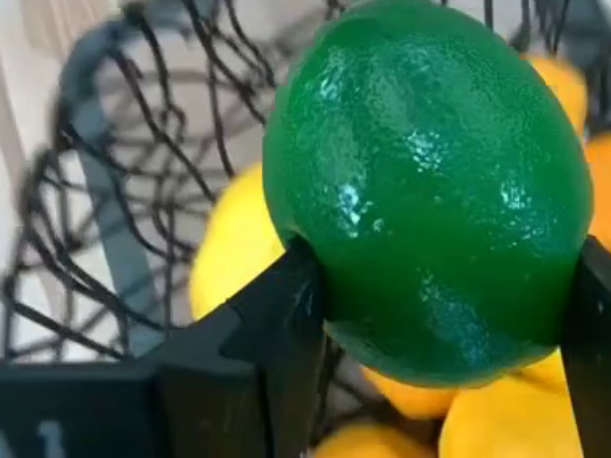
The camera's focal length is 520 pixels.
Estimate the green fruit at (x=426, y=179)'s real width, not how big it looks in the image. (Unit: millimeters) 53
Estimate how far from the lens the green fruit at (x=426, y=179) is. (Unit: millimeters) 89
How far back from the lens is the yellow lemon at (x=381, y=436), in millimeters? 200
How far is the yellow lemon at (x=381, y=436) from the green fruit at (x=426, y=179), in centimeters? 14.9
